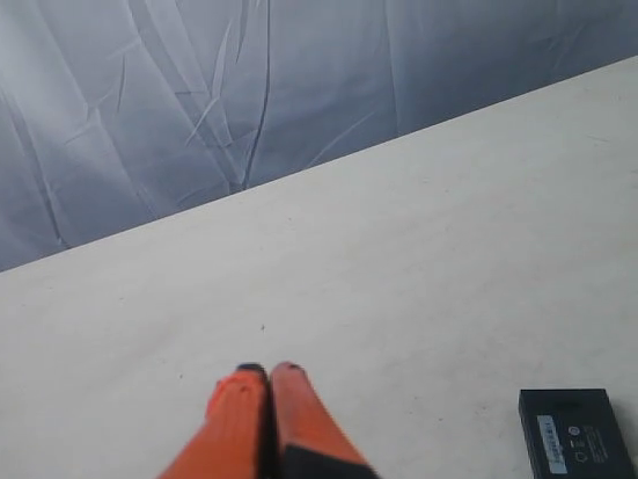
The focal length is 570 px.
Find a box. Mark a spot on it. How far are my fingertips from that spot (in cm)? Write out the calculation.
Where the fingertips would meet: pixel (273, 405), depth ≈ 12.0 cm
Box: pixel (579, 455), depth ≈ 35.4 cm
Ahead = object depth - fingertip depth = 35.4 - 12.0 = 23.4 cm
Right of the fingertips ≈ 19.1 cm
Down from the fingertips ≈ 9.2 cm
Total distance = sqrt(ahead^2 + right^2 + down^2) = sqrt(23.4^2 + 19.1^2 + 9.2^2) = 31.6 cm
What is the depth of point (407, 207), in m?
0.622
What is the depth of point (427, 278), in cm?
53.3
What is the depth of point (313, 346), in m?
0.499
